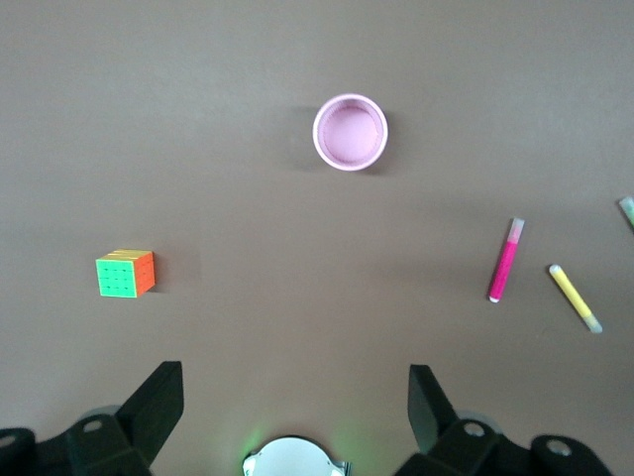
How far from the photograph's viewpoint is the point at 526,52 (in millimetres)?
510

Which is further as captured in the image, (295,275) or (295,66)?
(295,275)

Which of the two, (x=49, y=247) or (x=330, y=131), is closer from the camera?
(x=330, y=131)

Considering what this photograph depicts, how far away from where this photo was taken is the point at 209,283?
635 mm

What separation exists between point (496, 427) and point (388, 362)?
0.224 metres

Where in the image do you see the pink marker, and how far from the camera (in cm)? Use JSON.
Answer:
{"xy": [506, 259], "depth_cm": 57.6}

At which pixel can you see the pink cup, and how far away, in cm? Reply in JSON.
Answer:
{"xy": [319, 133], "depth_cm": 49.0}

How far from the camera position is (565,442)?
9.6 centimetres

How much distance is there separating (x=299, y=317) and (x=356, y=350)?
110 millimetres

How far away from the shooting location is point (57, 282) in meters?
0.659

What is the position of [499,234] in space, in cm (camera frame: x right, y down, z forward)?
(27.0, -1.2, 57.5)

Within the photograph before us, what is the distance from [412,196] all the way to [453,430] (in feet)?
1.613

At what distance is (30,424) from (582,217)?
41.19 inches

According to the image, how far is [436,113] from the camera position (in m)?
0.540

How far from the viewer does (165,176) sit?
0.596m

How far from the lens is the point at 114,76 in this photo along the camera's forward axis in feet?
1.853

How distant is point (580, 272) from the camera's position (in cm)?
57.8

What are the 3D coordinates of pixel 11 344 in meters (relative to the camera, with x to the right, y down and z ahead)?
(-0.567, 0.188, 0.700)

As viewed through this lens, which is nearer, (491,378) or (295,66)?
(295,66)
